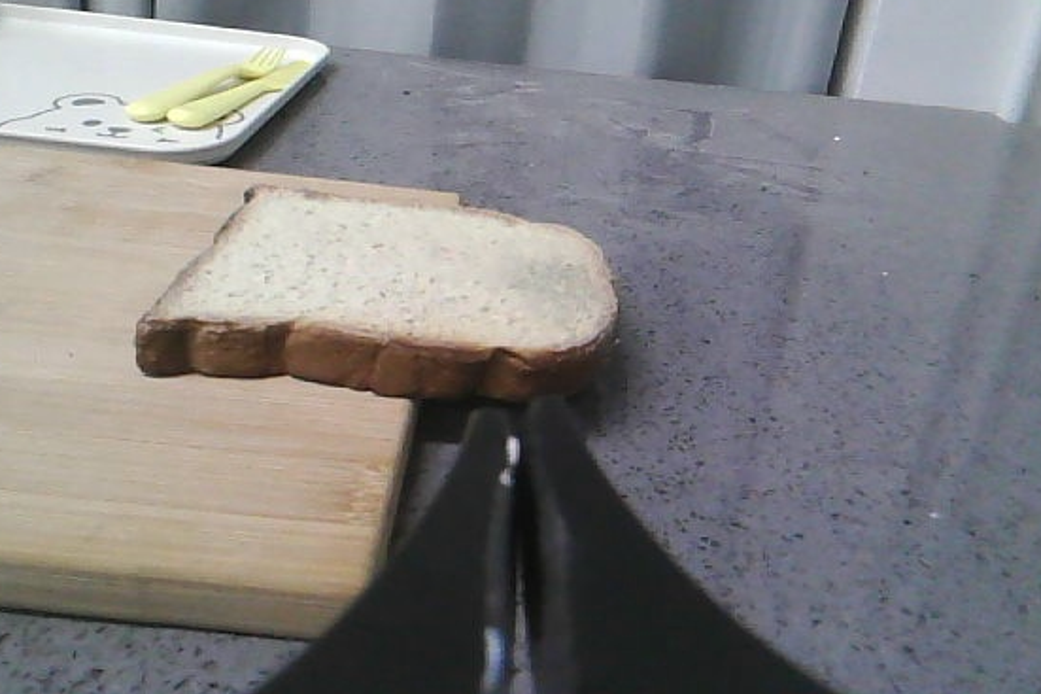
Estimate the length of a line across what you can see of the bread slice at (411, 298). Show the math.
Actual size: about 13.6 cm
Edges: (177, 278), (615, 316)
Size in pixels = sqrt((615 - 177)^2 + (316 - 278)^2) = 440 px
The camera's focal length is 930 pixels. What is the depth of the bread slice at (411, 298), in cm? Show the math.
Depth = focal length * actual size / size in pixels = 930 * 13.6 / 440 = 28.7 cm
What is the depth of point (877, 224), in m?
0.487
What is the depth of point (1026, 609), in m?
0.237
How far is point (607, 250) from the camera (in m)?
0.421
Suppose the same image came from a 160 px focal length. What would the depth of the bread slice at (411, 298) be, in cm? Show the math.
Depth = focal length * actual size / size in pixels = 160 * 13.6 / 440 = 4.9 cm
